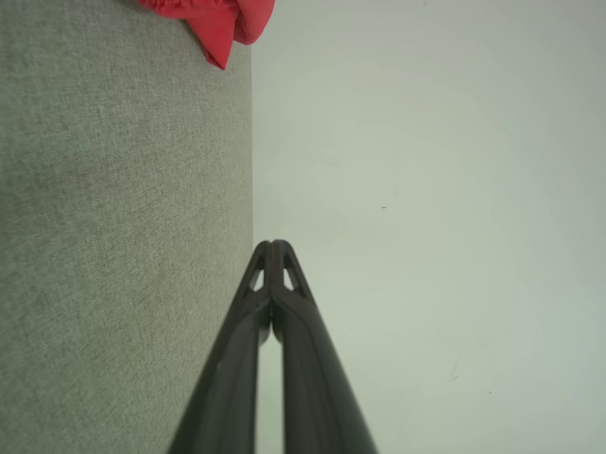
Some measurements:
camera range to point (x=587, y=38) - 388 mm
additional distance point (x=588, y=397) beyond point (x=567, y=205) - 103 mm
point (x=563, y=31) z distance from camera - 386 mm
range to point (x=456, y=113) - 409 mm
